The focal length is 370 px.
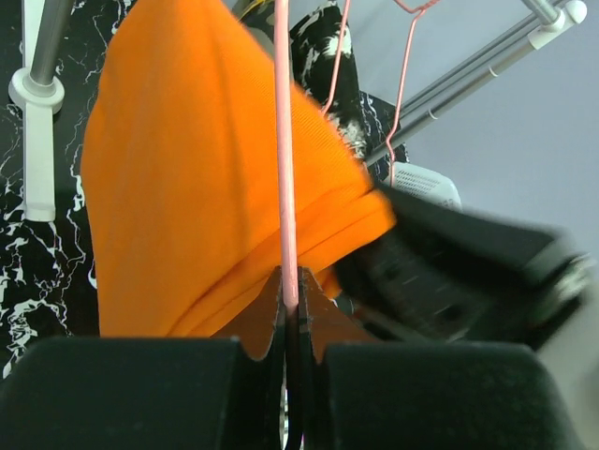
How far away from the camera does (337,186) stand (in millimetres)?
158

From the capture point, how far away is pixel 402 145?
105.7 centimetres

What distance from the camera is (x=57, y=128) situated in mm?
501

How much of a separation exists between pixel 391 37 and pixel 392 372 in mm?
941

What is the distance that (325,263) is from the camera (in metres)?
0.149

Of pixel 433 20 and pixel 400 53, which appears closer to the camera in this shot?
pixel 433 20

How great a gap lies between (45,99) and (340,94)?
39.1 centimetres

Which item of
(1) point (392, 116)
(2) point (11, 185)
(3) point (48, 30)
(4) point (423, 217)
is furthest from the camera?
(1) point (392, 116)

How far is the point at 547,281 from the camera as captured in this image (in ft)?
0.423

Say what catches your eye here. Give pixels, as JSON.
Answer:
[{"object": "pink hanger", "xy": [284, 141]}]

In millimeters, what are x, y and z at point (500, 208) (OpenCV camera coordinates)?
(480, -48, 872)

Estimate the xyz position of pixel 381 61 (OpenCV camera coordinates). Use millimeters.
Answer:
(202, -419, 912)

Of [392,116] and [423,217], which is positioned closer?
[423,217]

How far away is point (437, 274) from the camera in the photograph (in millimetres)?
147

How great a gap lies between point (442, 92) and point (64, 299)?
3.263 ft

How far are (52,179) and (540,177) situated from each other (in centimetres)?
92.3

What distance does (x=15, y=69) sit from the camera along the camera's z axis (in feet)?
1.614

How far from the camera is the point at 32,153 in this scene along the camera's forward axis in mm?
454
